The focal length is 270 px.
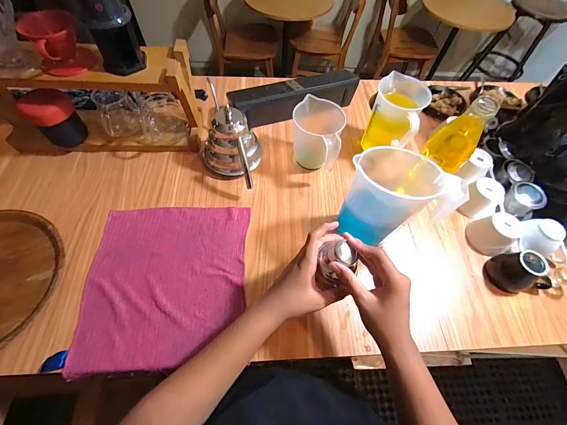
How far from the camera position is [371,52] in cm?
227.2

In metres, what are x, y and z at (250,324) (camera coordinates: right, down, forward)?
(-0.049, 0.166, 0.400)

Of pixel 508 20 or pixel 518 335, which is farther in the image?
pixel 508 20

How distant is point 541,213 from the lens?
69.5cm

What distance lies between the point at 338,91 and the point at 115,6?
0.540m

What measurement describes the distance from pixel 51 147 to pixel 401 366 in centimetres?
84.0

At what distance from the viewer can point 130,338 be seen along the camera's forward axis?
47.3 centimetres

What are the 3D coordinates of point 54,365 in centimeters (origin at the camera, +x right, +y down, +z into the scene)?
(-38.3, 25.5, 45.1)

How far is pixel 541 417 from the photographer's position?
1244 mm

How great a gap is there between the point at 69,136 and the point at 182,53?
337 millimetres

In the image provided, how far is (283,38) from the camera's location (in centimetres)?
194.1

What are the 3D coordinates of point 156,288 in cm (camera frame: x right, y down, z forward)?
(-24.4, 14.6, 52.0)

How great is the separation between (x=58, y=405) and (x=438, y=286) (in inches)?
41.16

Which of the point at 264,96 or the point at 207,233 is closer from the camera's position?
the point at 207,233

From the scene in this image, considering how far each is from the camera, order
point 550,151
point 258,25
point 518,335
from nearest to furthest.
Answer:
point 518,335, point 550,151, point 258,25

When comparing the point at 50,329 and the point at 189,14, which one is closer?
the point at 50,329

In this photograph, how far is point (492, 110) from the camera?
0.453 meters

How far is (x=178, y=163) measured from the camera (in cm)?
67.2

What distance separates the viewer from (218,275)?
538mm

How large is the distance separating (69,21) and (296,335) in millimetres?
732

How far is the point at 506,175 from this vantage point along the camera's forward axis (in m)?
0.658

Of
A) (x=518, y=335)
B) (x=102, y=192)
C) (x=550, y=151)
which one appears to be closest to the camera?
(x=518, y=335)

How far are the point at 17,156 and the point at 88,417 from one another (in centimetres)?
76.9
